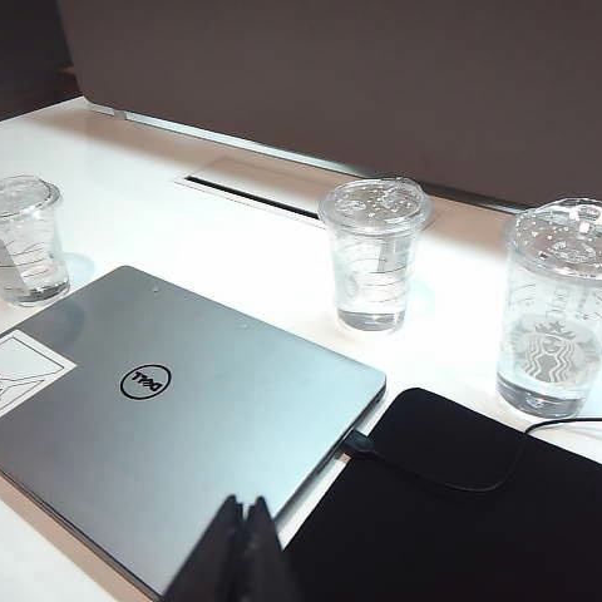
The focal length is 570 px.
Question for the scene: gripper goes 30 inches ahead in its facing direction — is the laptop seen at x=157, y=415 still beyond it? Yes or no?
no
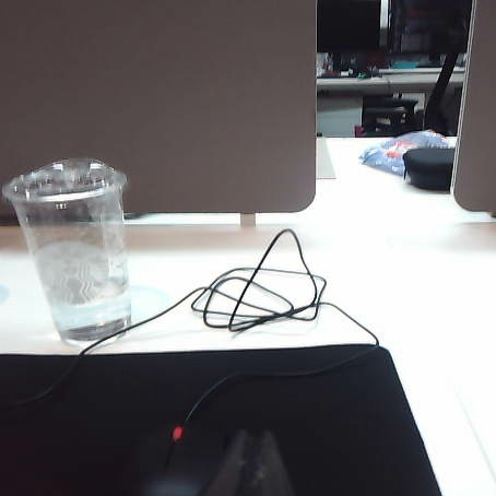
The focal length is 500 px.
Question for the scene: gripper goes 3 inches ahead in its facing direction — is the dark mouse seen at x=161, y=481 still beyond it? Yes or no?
yes
